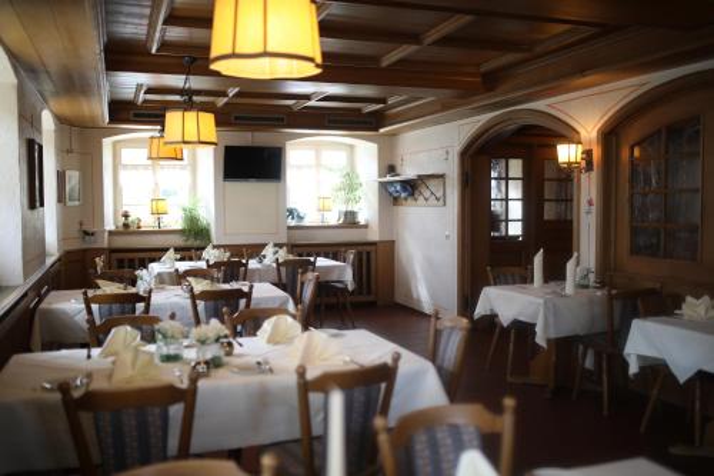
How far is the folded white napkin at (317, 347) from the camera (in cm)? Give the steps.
Edges: (290, 354), (344, 354)
Physical size ≈ 26.7 cm
Size in the image = 344 - 290 = 54 px
Focal length ≈ 690 px
Depth = focal length · physical size / size in the image = 690 · 26.7 / 54 = 341.2 cm
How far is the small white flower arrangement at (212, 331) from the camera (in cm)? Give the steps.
Edges: (193, 341), (225, 326)
Physical size ≈ 16.7 cm
Size in the image = √((225 - 193)² + (341 - 326)²) = 35 px
Depth = focal length · physical size / size in the image = 690 · 16.7 / 35 = 329.2 cm
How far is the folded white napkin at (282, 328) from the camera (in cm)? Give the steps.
Edges: (256, 333), (302, 327)
Physical size ≈ 25.2 cm
Size in the image = √((302 - 256)² + (333 - 327)²) = 46 px
Depth = focal length · physical size / size in the image = 690 · 25.2 / 46 = 378.0 cm
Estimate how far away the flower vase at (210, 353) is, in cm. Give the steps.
Edges: (196, 355), (224, 355)
Physical size ≈ 13.4 cm
Size in the image = 224 - 196 = 28 px
Depth = focal length · physical size / size in the image = 690 · 13.4 / 28 = 330.2 cm
